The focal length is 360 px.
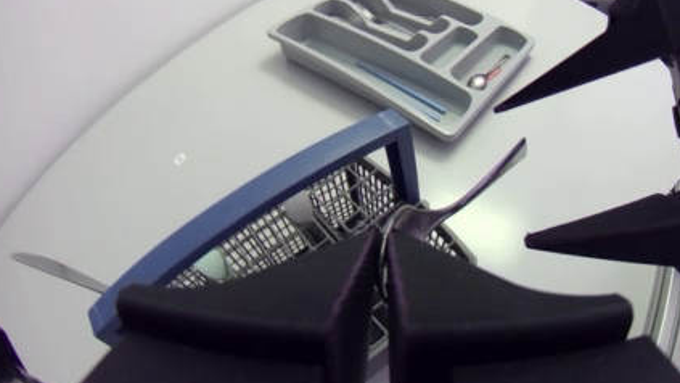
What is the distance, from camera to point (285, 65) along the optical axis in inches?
23.15

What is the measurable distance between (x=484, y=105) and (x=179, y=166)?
432 millimetres

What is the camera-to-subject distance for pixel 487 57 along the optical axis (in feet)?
1.737

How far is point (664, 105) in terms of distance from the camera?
1.383ft

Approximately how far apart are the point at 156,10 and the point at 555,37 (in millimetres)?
785

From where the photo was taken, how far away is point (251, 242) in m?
0.270

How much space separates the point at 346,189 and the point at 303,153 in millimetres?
119

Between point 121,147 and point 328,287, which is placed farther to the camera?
point 121,147

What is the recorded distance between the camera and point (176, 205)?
1.479 feet

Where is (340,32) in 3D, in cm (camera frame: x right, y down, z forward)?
(-0.4, -25.6, 55.4)

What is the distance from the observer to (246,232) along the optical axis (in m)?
0.271

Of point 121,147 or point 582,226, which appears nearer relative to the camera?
point 582,226

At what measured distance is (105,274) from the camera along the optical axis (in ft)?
1.319

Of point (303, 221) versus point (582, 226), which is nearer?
point (582, 226)

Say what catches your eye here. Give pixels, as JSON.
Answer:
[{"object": "handle", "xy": [475, 182]}, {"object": "knife blade", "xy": [57, 271]}, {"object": "organizer", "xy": [405, 32]}]

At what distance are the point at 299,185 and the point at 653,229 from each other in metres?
0.152

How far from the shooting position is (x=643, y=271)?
0.300 meters

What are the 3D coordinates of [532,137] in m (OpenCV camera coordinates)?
(0.254, -0.067, 0.430)
